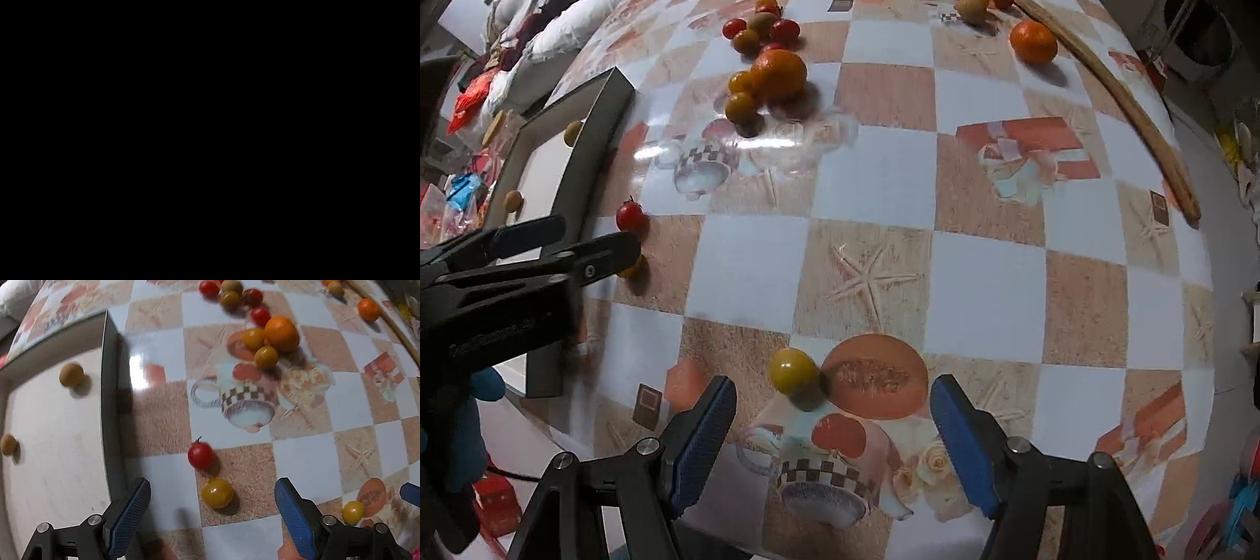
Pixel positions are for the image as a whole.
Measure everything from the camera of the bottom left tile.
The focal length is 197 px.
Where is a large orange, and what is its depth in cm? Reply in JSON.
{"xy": [282, 333], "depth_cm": 15.4}
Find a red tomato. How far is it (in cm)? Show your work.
Location: (200, 454)
Opposite edges: (194, 467), (207, 443)
Apparent size = sqrt((207 - 194)**2 + (467 - 443)**2) = 27 px
Physical size ~ 2.0 cm
Distance from the camera = focal length * physical size / apparent size = 197 * 2.0 / 27 = 14.6 cm
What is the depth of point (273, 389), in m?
0.171
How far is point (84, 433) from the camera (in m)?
0.152
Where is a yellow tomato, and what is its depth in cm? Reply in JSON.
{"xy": [216, 492], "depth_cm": 13.3}
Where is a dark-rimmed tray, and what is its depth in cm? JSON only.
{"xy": [110, 401], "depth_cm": 14.8}
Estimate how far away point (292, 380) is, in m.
0.173
